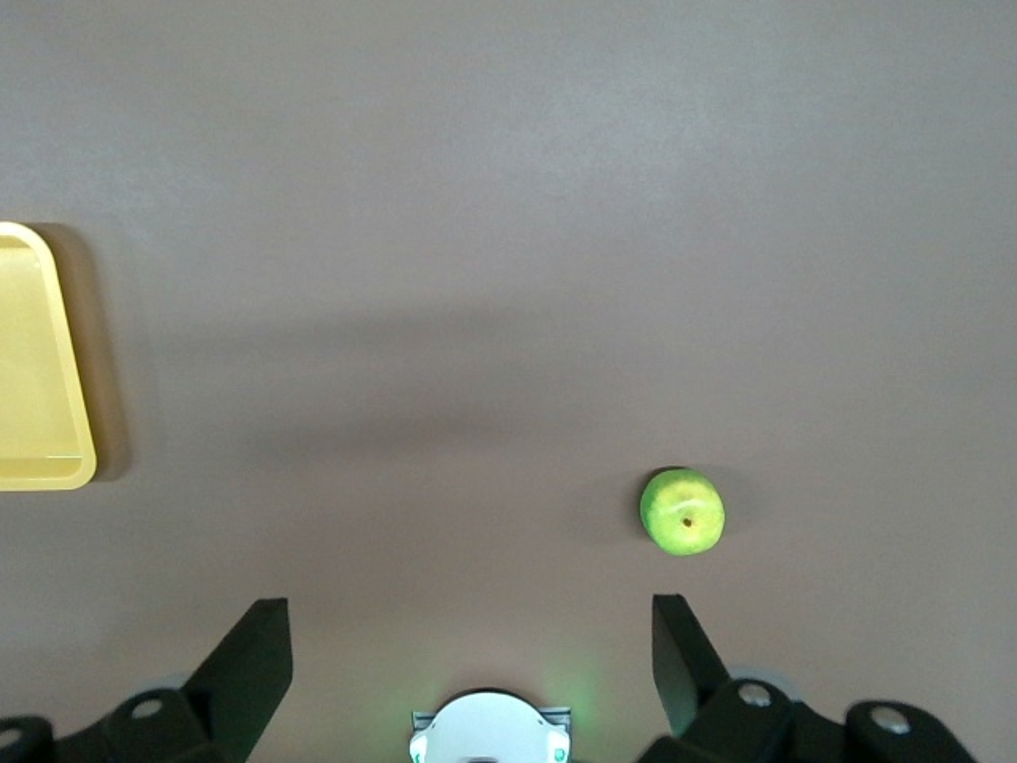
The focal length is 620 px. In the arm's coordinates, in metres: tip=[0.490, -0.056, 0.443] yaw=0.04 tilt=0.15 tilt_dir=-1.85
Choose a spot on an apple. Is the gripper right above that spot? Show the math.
Apple: pixel (679, 504)
Where the gripper would land: (517, 328)
Gap right in the image ≈ 0.152 m
Gap up in the image ≈ -0.159 m
Image right, in the arm's axes = (cos(yaw), sin(yaw)) = (cos(0.04), sin(0.04)) = (0.999, 0.040)
Image up, in the arm's axes = (-sin(yaw), cos(yaw)) = (-0.040, 0.999)
Move = gap right × image right + gap up × image up = 0.152 × (0.999, 0.040) + (-0.159) × (-0.040, 0.999) = (0.158, -0.153) m
New position = tip + move = (0.490, -0.056) + (0.158, -0.153) = (0.648, -0.209) m
Distance to move = √(0.158² + (-0.153)²) = 0.220 m
Lined up (within 0.02 m)? 0.220 ≥ 0.02, so no
